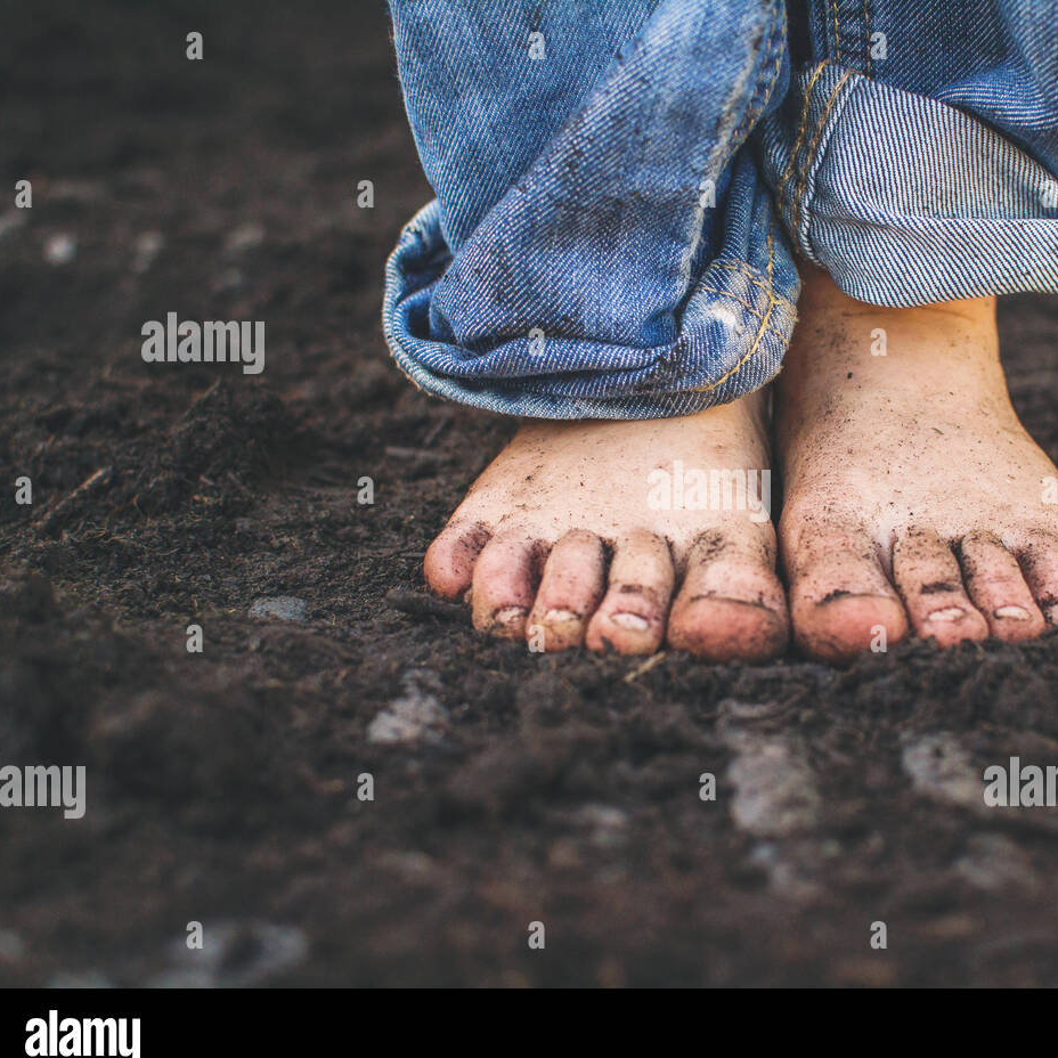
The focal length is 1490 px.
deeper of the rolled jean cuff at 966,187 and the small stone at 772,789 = rolled jean cuff
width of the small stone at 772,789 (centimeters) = 1.7
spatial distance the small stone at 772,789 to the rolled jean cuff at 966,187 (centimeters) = 15.6
